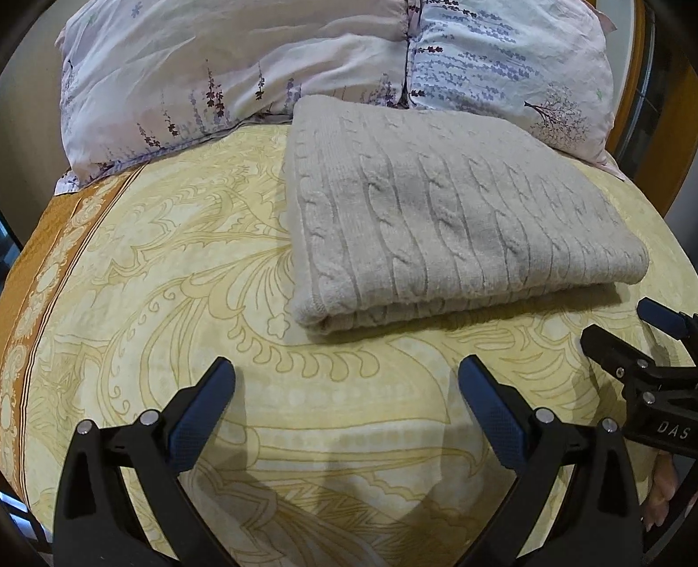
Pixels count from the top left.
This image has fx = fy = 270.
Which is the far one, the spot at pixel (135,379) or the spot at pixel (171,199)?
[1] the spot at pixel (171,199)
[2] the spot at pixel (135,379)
[1]
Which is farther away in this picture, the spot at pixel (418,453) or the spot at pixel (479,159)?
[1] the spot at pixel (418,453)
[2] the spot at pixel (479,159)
[2]
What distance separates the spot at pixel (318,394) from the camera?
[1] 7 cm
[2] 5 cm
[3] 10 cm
[3]
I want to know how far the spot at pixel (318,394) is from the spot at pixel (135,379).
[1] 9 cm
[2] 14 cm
[1]
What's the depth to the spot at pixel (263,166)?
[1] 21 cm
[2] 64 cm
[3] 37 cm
[1]
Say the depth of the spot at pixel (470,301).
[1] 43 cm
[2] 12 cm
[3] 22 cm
[2]
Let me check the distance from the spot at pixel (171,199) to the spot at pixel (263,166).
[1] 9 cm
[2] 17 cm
[1]
